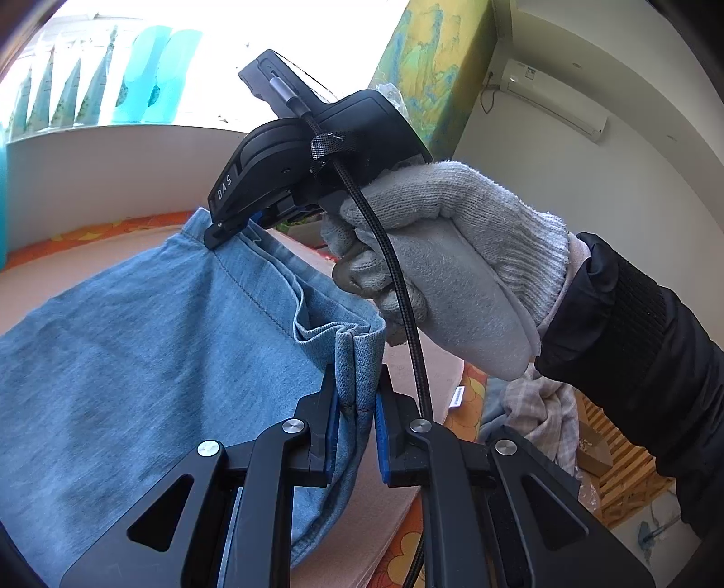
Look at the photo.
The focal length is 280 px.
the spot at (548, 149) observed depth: 132.2 centimetres.
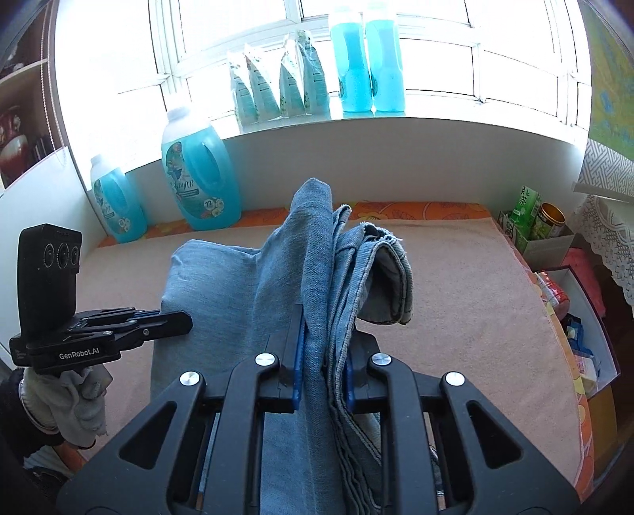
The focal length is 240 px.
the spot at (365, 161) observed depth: 47.0 centimetres.
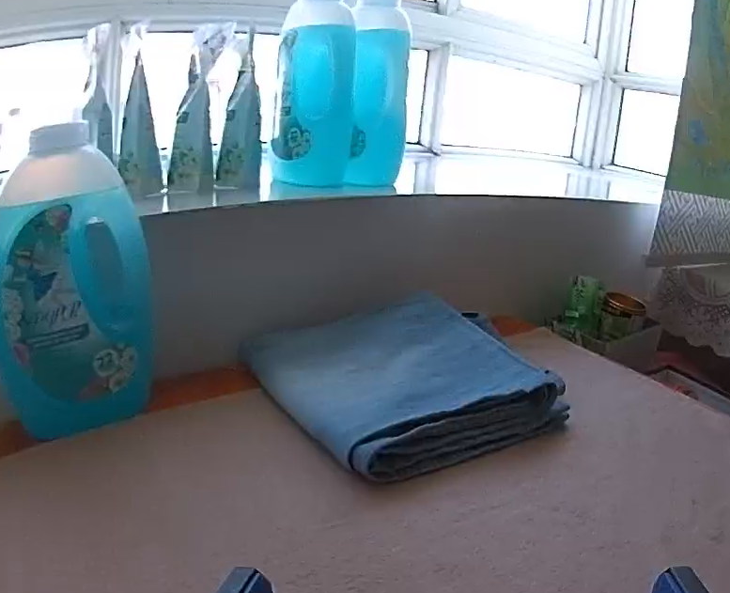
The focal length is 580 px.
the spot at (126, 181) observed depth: 67.2 centimetres.
